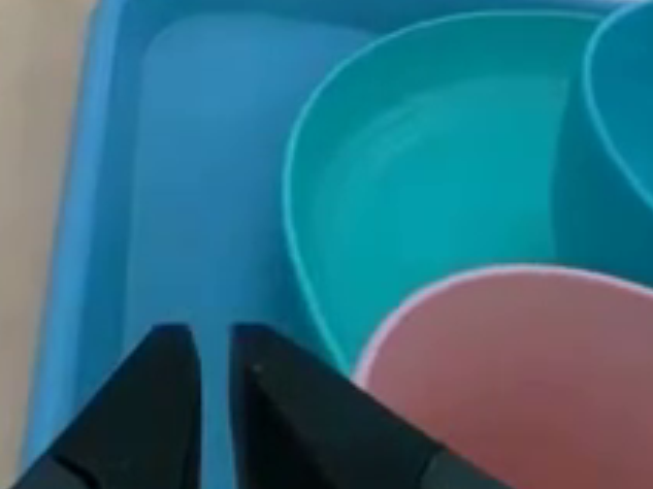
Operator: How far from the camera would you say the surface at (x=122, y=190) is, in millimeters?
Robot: 313 mm.
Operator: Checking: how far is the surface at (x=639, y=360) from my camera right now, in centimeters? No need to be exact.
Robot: 18 cm.
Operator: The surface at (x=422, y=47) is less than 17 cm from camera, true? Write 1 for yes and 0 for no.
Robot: 0
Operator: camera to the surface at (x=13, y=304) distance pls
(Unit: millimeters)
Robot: 277 mm.
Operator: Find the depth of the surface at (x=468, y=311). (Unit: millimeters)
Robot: 172 mm.
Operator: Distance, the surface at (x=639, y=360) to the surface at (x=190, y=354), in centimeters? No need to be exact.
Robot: 10 cm.
